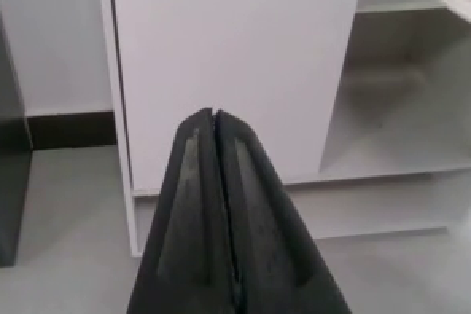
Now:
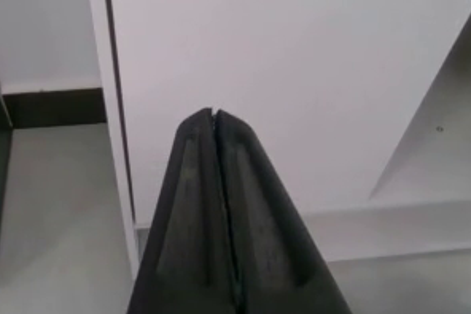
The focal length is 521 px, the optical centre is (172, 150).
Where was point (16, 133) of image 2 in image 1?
[36, 153]
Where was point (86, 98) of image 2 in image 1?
[95, 120]
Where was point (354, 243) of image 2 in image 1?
[319, 224]
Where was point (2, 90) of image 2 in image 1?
[26, 113]
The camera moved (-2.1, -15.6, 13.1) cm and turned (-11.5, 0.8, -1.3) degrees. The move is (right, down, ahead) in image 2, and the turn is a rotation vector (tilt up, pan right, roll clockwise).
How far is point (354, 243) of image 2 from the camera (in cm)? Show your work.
Same point in image 1: (319, 224)
Lens distortion: small
Without the rotation = (319, 224) rotated by (11.5, -0.8, 1.3) degrees = (309, 122)
Shift in y = 122 - 243 = -121 px
Pixels from centre = 122 - 150 = -28 px
Depth = (focal length × move down - pixels from centre × move ahead) / shift = (521 × (-15.6) - (-28) × 13.1) / (-121) = (-8127.6 - (-366.8)) / (-121) = -7760.8 / (-121) = 64.1 cm
